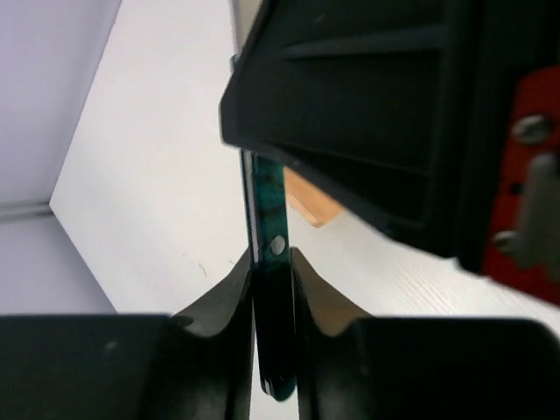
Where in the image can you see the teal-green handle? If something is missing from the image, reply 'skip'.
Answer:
(x=265, y=188)
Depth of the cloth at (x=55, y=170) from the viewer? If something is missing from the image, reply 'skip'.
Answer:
skip
